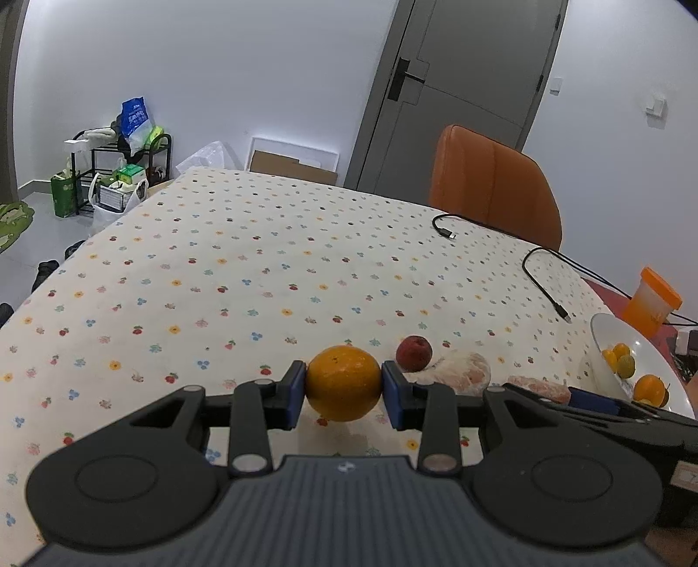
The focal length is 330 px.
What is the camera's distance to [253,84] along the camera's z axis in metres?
1.31

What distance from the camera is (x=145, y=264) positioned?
228 mm

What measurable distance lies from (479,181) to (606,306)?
1.209 ft

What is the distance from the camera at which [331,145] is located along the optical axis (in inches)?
59.92

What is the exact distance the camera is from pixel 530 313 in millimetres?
321

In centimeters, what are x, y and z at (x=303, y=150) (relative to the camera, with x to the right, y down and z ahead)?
(-21.4, -70.4, 150.6)

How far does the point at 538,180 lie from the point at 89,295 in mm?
889

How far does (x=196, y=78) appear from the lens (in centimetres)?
125.6

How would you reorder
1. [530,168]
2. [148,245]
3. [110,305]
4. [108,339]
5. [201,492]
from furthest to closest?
1. [530,168]
2. [148,245]
3. [110,305]
4. [108,339]
5. [201,492]

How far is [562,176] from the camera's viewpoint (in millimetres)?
1160

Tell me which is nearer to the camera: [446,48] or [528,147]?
[446,48]

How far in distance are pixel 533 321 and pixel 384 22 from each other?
1.55 metres

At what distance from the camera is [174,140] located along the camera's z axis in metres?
1.43

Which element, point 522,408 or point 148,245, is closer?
point 522,408

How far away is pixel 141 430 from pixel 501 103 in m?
1.85

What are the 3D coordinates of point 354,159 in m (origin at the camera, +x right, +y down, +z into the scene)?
(0.038, -0.666, 1.552)

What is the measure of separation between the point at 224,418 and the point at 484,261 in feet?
1.28

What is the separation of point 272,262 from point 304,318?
0.238 ft

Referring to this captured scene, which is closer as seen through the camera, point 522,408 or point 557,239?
point 522,408

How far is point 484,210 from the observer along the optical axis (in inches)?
26.81

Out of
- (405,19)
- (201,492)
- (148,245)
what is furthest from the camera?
(405,19)

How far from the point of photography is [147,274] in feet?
0.72

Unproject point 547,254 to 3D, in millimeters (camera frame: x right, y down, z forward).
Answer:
(372, -68, 517)
